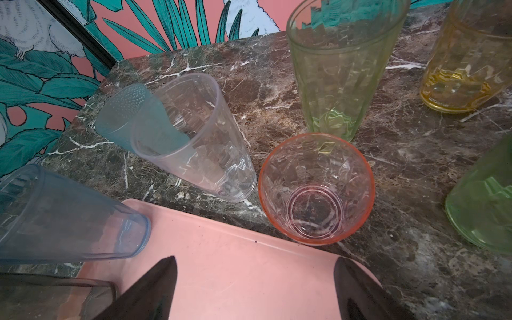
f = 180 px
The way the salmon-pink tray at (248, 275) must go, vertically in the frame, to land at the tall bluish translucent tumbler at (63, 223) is up.
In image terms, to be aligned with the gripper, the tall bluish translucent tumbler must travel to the right.
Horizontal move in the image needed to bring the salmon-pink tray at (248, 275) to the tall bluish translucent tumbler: left.
